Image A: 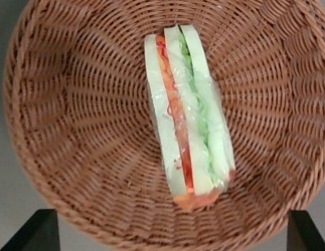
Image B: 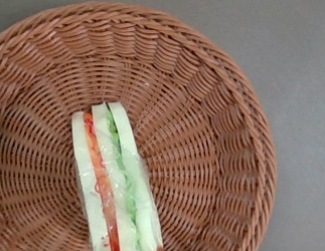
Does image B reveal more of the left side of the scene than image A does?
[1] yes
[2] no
2
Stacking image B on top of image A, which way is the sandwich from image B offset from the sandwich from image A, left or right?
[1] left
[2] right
1
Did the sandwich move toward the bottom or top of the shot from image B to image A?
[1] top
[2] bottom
1
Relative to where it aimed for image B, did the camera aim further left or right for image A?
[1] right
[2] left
2
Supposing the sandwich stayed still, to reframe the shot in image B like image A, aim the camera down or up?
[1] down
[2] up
1
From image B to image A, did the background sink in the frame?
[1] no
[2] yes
1
